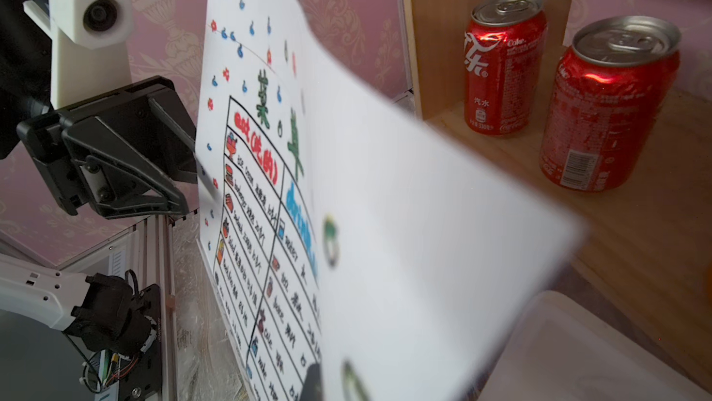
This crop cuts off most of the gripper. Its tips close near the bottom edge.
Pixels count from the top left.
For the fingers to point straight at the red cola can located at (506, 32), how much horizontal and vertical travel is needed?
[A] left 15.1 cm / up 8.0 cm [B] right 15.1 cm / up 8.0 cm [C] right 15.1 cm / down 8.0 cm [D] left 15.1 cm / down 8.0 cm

B

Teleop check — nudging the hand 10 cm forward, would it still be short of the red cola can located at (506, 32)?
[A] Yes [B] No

A

